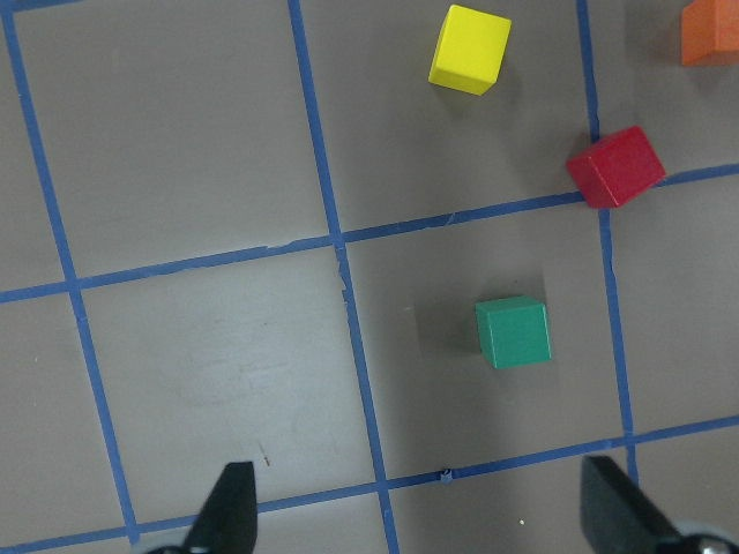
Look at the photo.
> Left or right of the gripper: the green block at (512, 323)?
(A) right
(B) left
A
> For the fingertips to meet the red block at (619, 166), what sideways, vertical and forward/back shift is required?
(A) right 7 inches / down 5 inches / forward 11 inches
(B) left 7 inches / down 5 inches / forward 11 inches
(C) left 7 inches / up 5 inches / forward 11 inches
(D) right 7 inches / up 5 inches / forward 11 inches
D
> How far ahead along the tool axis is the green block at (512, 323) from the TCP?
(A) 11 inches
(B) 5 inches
A
